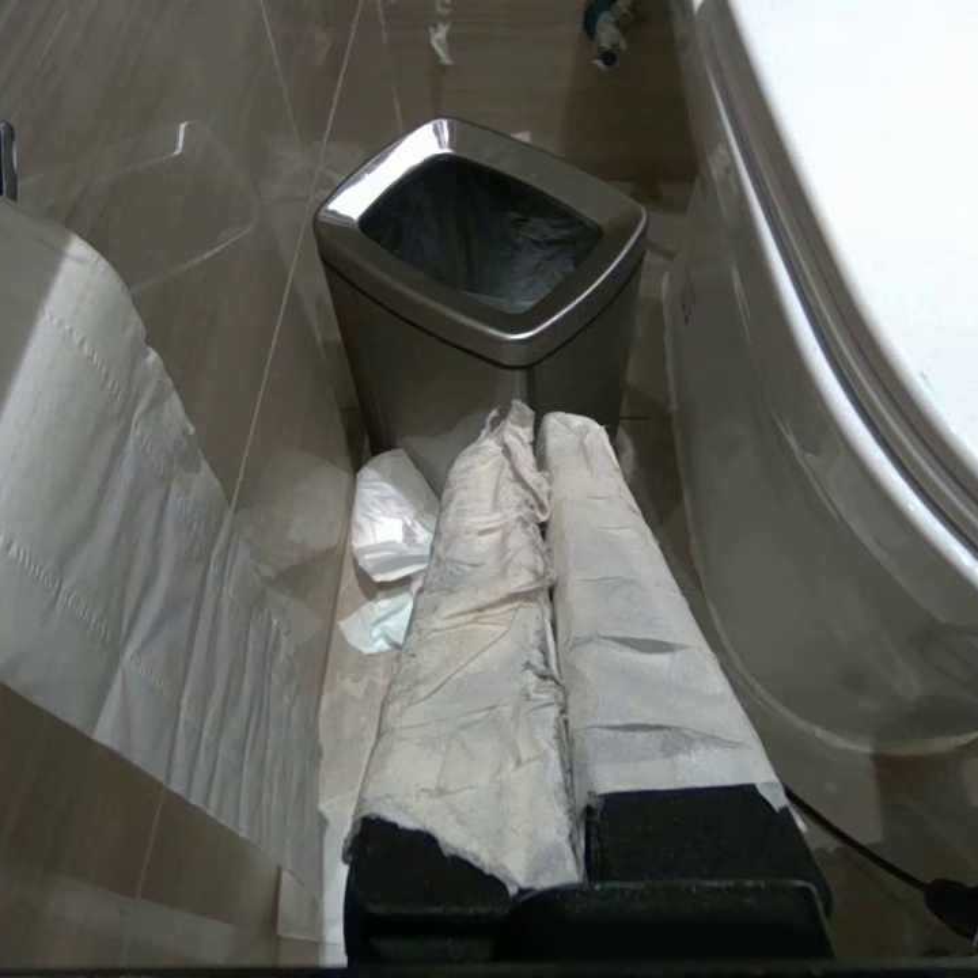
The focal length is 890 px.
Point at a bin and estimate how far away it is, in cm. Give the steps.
Position in the image: (478, 239)
Opposite edges: (341, 331), (642, 248)
Span in the image = √((642 - 341)² + (331 - 248)²) = 312 px
Physical span ≈ 24.5 cm
Depth = focal length × physical span / span in the image = 890 × 24.5 / 312 = 69.9 cm
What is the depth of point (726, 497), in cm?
73.8
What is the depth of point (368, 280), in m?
0.653
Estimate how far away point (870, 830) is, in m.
0.702
